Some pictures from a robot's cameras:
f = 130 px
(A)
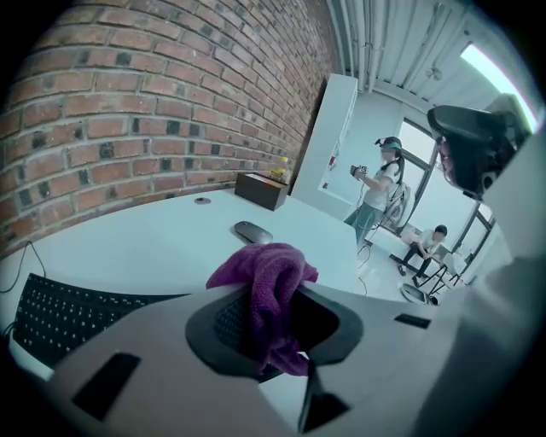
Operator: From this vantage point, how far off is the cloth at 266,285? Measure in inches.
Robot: 3.4 inches, roughly.
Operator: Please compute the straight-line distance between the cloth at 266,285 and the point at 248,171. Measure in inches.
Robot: Straight line: 27.5 inches.
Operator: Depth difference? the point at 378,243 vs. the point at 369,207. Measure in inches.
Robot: 40.3 inches, approximately.
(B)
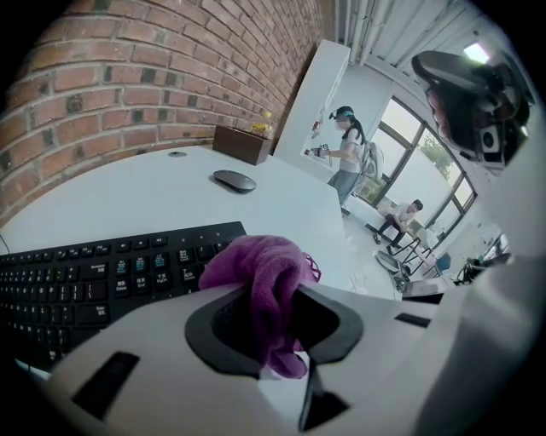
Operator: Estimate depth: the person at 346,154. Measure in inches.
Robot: 43.4 inches from the camera.
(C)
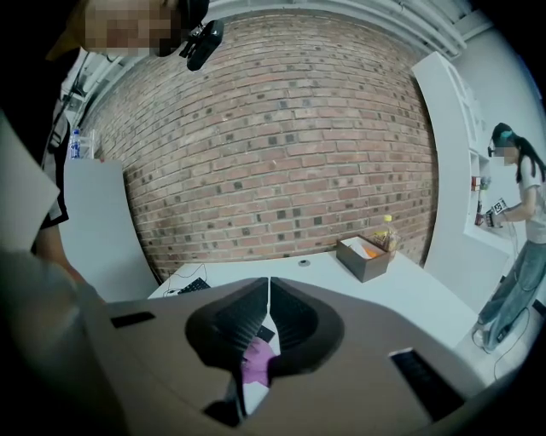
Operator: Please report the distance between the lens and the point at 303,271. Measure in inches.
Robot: Close to 20.4 inches.
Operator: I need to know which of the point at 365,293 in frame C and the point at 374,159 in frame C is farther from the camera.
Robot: The point at 374,159 in frame C is the farther one.
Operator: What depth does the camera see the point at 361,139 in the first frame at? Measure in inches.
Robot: About 68.6 inches from the camera.
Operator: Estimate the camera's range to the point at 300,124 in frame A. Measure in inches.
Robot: Around 36.6 inches.
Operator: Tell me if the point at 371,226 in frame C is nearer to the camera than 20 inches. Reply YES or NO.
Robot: NO.
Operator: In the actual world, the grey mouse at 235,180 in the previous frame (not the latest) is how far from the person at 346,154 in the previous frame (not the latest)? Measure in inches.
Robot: It's about 50.4 inches.
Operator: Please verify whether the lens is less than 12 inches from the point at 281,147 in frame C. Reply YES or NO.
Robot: NO.
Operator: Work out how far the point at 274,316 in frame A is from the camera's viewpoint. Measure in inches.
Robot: Depth: 3.2 inches.
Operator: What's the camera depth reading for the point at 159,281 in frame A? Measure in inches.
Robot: The point at 159,281 in frame A sits about 6.0 inches away.
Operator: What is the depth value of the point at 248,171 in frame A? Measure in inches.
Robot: It's roughly 27.6 inches from the lens.
